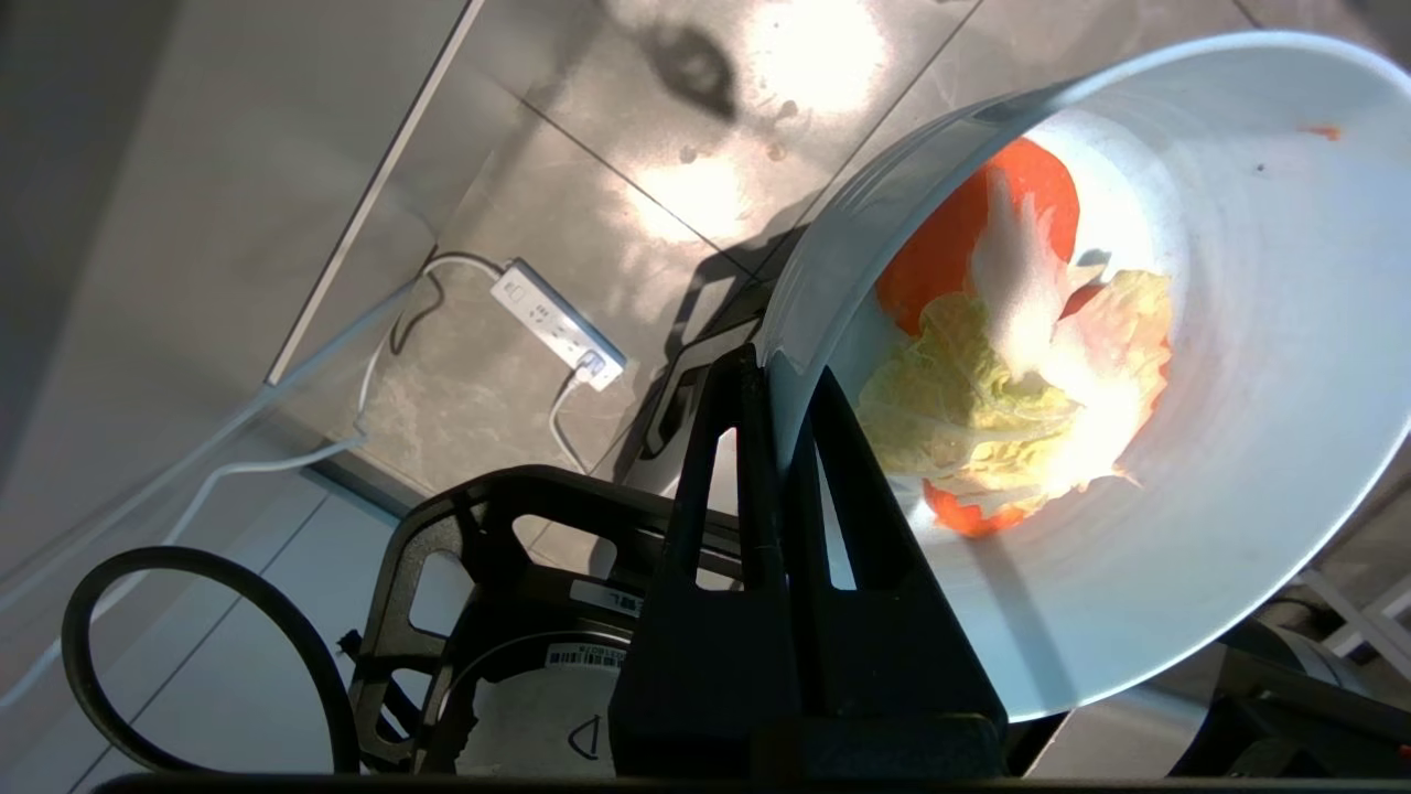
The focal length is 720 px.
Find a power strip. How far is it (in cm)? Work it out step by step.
Pixel: (521, 290)
Opposite edges: (504, 274), (614, 378)
Apparent size = sqrt((614 - 504)**2 + (378 - 274)**2) = 151 px
Real size ~ 20.7 cm
Depth = focal length * real size / apparent size = 720 * 20.7 / 151 = 98.7 cm
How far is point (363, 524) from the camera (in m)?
1.071
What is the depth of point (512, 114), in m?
0.870
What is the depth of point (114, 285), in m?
0.292
